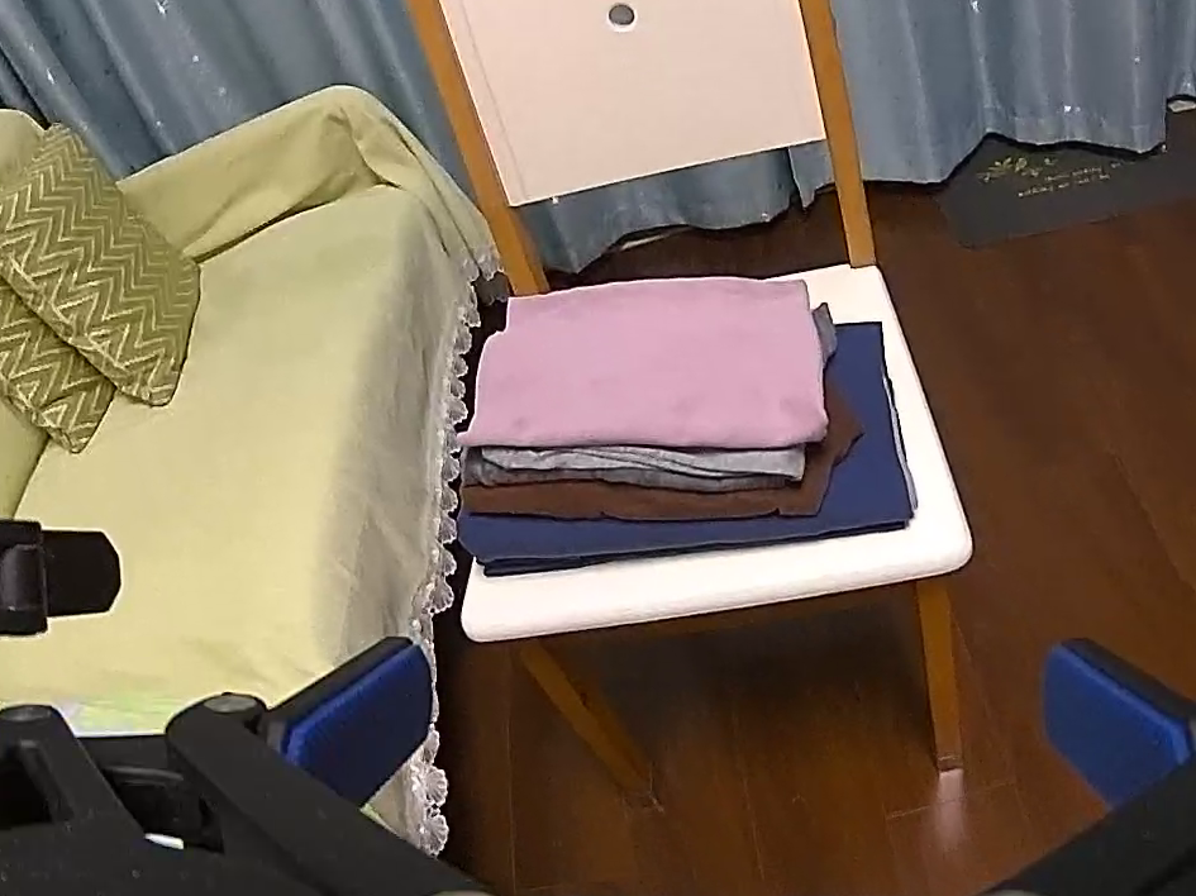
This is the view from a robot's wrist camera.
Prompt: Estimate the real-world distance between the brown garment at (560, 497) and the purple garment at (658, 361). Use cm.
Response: Around 12.5 cm.

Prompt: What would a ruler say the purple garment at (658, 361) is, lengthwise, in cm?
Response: Around 26.5 cm.

